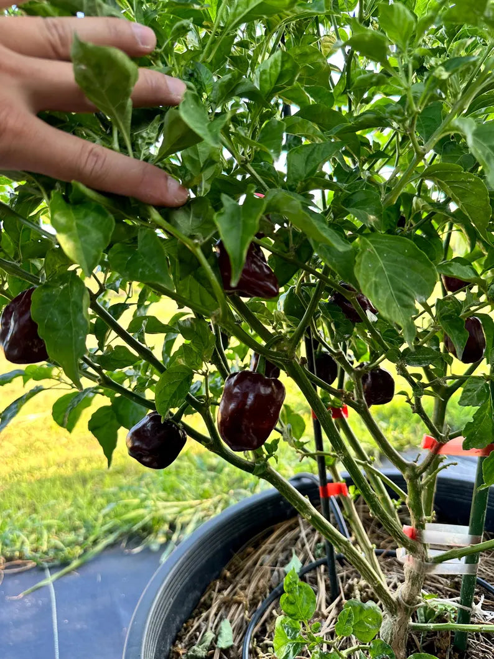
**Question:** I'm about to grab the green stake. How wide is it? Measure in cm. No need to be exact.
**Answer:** 1cm.

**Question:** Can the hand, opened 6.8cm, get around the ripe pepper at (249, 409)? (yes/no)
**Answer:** Yes.

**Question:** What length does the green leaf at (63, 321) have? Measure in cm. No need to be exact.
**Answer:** 6cm.

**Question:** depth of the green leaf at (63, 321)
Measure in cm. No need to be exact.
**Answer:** 40cm.

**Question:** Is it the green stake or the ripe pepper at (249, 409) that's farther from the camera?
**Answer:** The green stake.

